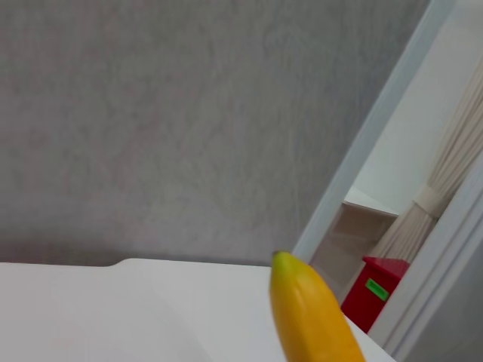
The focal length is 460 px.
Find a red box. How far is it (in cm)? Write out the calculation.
Position in the image: (374, 290)
Endpoints: (357, 279), (388, 298)
Size in the image = √((388 − 357)² + (298 − 279)²) = 36 px
Physical size ≈ 12.4 cm
Depth = focal length × physical size ÷ size in the image = 460 × 12.4 ÷ 36 = 158.4 cm
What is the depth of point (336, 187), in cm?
86.0
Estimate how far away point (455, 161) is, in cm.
182.8
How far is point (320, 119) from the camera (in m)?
0.745
